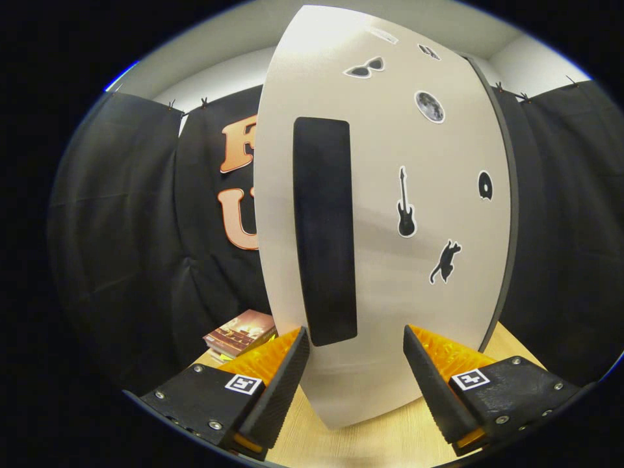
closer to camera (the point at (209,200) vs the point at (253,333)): point at (253,333)
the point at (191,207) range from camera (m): 0.957
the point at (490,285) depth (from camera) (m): 0.225
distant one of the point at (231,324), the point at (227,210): point at (227,210)
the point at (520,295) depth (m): 0.600
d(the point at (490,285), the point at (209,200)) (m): 1.075
